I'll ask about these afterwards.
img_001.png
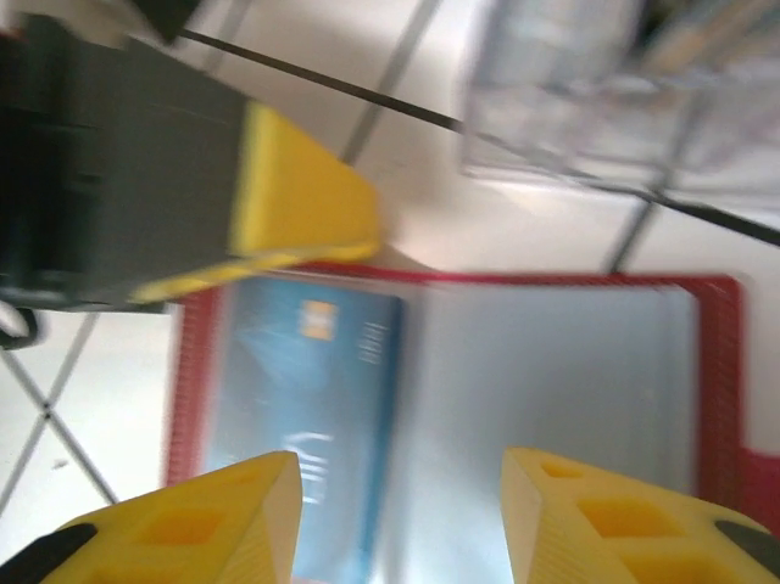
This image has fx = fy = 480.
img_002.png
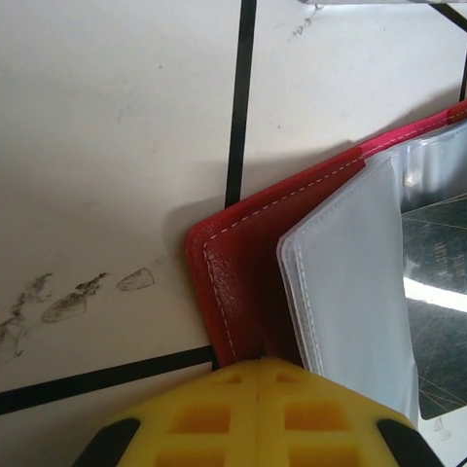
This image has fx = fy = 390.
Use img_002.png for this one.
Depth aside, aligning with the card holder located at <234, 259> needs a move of 1 cm left and 3 cm up.
